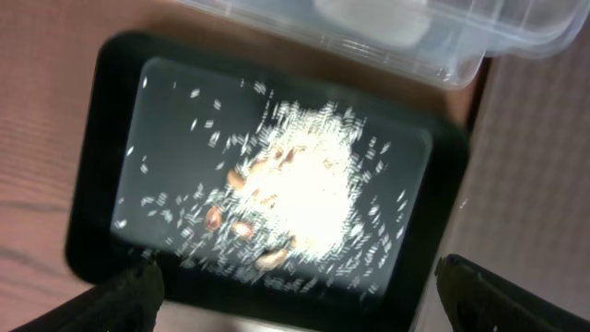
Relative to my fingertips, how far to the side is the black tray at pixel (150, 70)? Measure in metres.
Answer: 0.117 m to the left
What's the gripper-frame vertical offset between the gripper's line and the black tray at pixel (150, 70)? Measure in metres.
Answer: 0.036 m up
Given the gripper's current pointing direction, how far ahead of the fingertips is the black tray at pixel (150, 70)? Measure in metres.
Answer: 0.176 m
